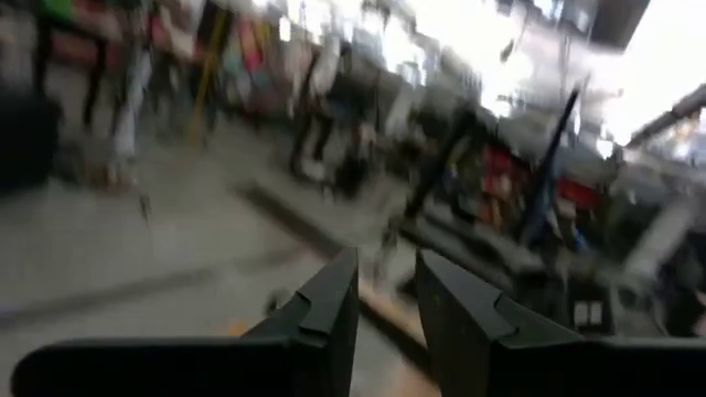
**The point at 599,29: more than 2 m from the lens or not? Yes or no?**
yes

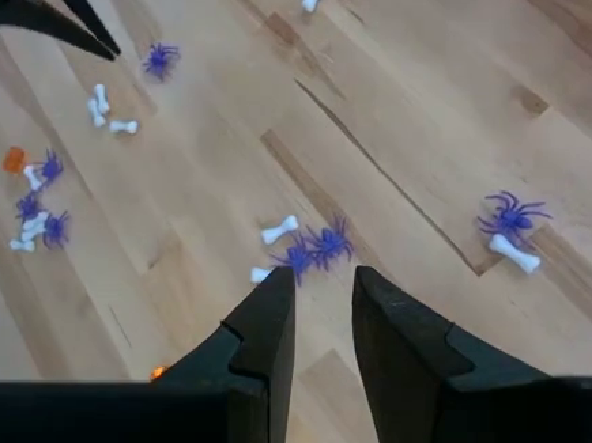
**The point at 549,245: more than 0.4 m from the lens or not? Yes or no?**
no

